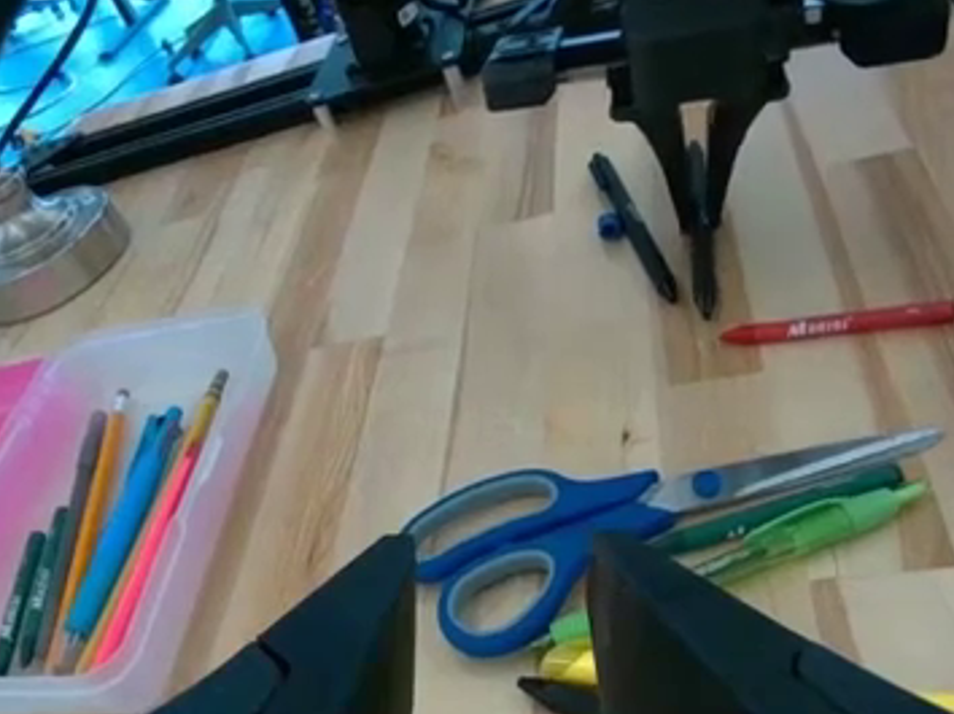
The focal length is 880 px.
### How far ahead of your fingertips is the red crayon, counting only the way the gripper faces? Report lengths in cm. Round it.
24

### How far in the gripper's pointing direction does the blue pen lie beyond the fingertips? Report lengths in cm. Round it.
26

### Project the fingertip-to-scissors vector onto the approach axis: how long is it? Report lengths in cm. Round it.
19

### distance left right from fingers to the blue pen? Report lengths in cm. Round it.
left 15

